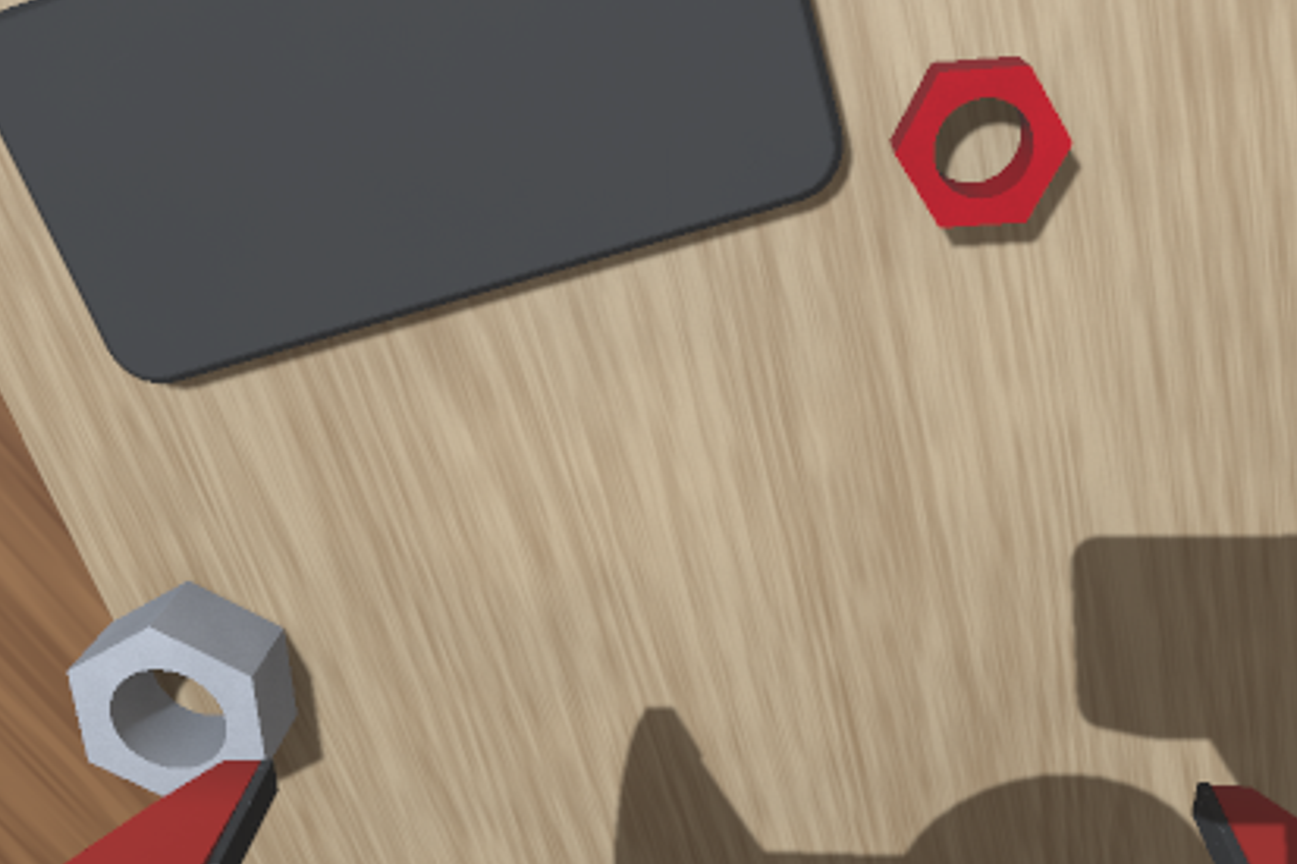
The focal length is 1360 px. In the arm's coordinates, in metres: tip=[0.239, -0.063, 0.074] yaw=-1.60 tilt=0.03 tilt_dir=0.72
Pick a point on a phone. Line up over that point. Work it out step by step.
Phone: pixel (422, 86)
Going straight down, the gripper lands at: (750, 403)
Error right in the image ≈ -0.058 m
Error up in the image ≈ 0.059 m
Image right, in the arm's axes = (cos(yaw), sin(yaw)) = (cos(-1.60), sin(-1.60)) = (-0.029, -1.000)
Image up, in the arm's axes = (-sin(yaw), cos(yaw)) = (1.000, -0.029)
Move = error right × image right + error up × image up = -0.058 × (-0.029, -1.000) + 0.059 × (1.000, -0.029) = (0.061, 0.056) m
New position = tip + move = (0.239, -0.063) + (0.061, 0.056) = (0.300, -0.007) m
Distance to move = √(0.061² + 0.056²) = 0.083 m
Lined up already (within 0.02 m)? 0.083 ≥ 0.02, so no
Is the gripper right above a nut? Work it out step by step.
Nut: pixel (1025, 164)
Going straight down, the gripper lands at: (750, 403)
Error right in the image ≈ 0.046 m
Error up in the image ≈ 0.048 m
Image right, in the arm's axes = (cos(yaw), sin(yaw)) = (cos(-1.60), sin(-1.60)) = (-0.029, -1.000)
Image up, in the arm's axes = (-sin(yaw), cos(yaw)) = (1.000, -0.029)
Move = error right × image right + error up × image up = 0.046 × (-0.029, -1.000) + 0.048 × (1.000, -0.029) = (0.047, -0.047) m
New position = tip + move = (0.239, -0.063) + (0.047, -0.047) = (0.286, -0.110) m
Distance to move = √(0.047² + (-0.047)²) = 0.066 m
Lined up (within 0.02 m)? 0.066 ≥ 0.02, so no
